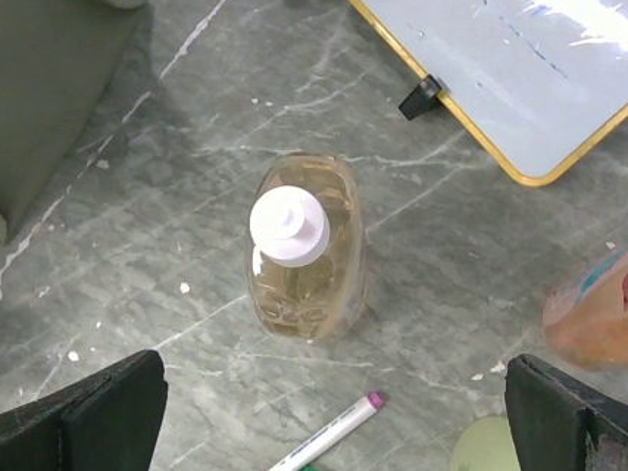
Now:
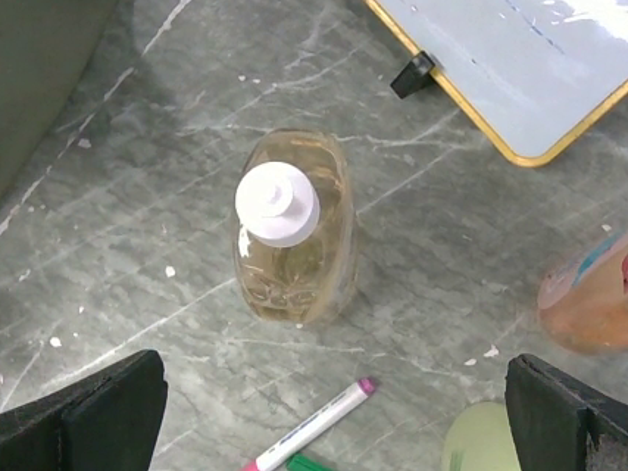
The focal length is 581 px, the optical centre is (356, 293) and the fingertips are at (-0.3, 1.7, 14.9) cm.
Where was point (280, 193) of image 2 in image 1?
[292, 216]
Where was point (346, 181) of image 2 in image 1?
[355, 202]
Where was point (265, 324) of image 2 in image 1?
[276, 339]
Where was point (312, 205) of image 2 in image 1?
[323, 227]
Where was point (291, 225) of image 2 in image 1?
[303, 247]
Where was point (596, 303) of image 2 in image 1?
[598, 320]
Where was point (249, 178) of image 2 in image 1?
[263, 202]
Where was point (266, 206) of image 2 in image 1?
[279, 229]
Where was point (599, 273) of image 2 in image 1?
[601, 290]
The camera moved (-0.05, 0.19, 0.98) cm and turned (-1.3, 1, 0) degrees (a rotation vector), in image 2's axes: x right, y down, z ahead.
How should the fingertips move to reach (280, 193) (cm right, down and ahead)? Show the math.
Match in image 1: (292, 216)
Lens distortion: small
With the camera's turn undone = (292, 216) rotated by (1.3, -1, 0) degrees = (281, 202)
Shift in y = 202 − 193 = 9 px, too small to triangulate
Estimated depth ≈ 20.9 cm
Right of the camera = (x − centre x) × depth / focal length = (280 − 356) × 20.9 / 581 = -2.7 cm
Down from the camera = (y − centre y) × depth / focal length = (193 − 293) × 20.9 / 581 = -3.6 cm
Offset = (right, down, depth) − fingertips = (-2.7, -3.6, 20.9) − (-0.3, 1.7, 14.9) = (-2.4, -5.3, 6.0) cm
If I closed now, would that point be between the fingertips? no
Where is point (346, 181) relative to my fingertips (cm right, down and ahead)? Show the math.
Match in image 1: (355, 202)
Lens distortion: small
With the camera's turn undone = (355, 202) rotated by (1.3, -1, 0) degrees = (345, 188)
Shift in y = 188 − 181 = 7 px, too small to triangulate
Estimated depth ≈ 26.4 cm
Right of the camera = (x − centre x) × depth / focal length = (346 − 356) × 26.4 / 581 = -0.5 cm
Down from the camera = (y − centre y) × depth / focal length = (181 − 293) × 26.4 / 581 = -5.1 cm
Offset = (right, down, depth) − fingertips = (-0.5, -5.1, 26.4) − (-0.3, 1.7, 14.9) = (-0.2, -6.8, 11.5) cm
If I closed now, would that point be between the fingertips? no
